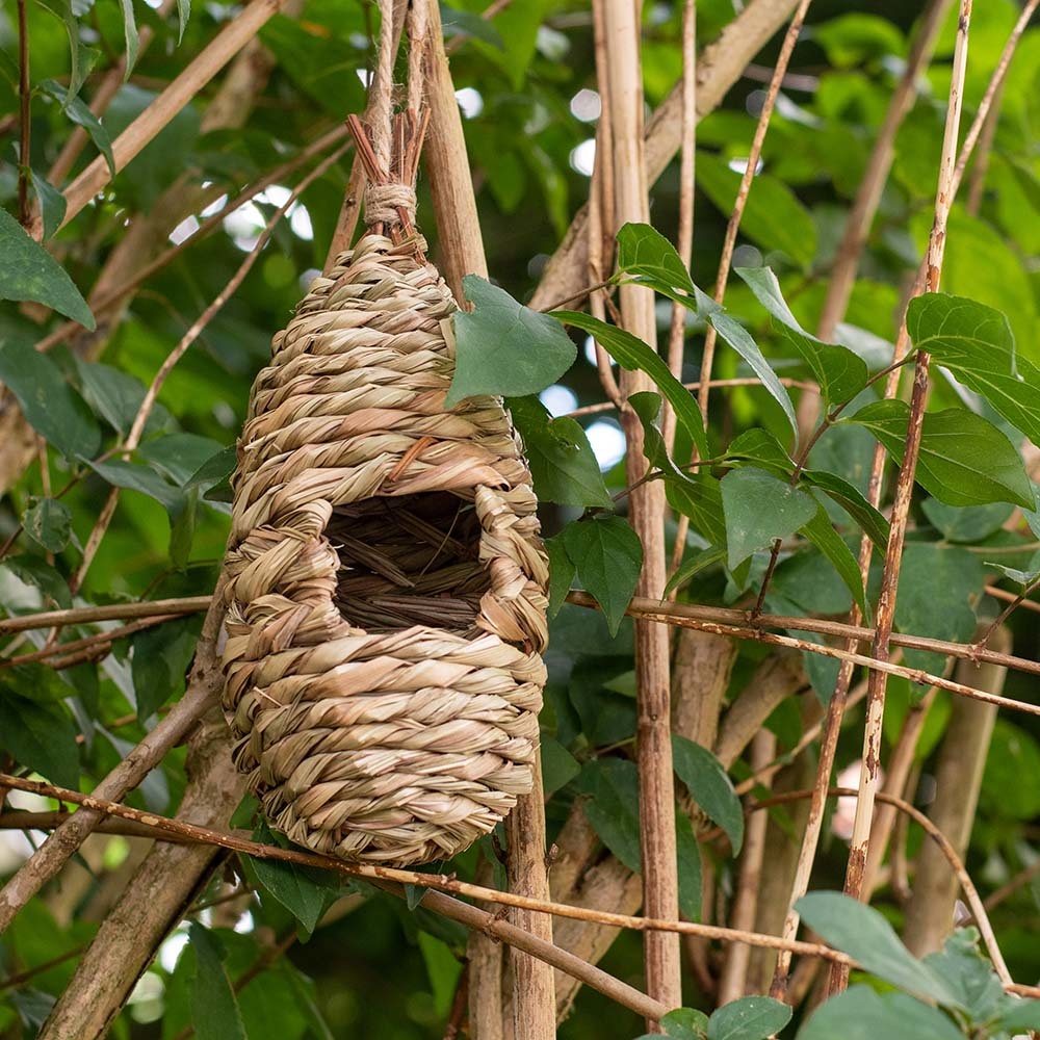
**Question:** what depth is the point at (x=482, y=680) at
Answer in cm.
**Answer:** 57.2

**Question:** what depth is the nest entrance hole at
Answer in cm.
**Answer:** 68.2

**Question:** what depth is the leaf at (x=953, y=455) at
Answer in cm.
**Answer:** 61.7

